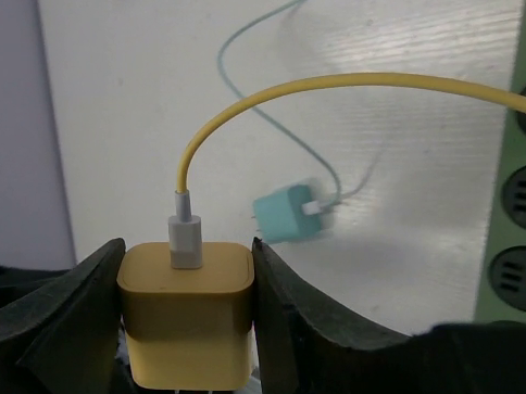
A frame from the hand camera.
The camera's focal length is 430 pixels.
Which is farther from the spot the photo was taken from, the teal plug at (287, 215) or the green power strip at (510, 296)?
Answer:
The more distant is the teal plug.
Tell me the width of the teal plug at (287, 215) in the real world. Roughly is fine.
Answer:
5 centimetres wide.
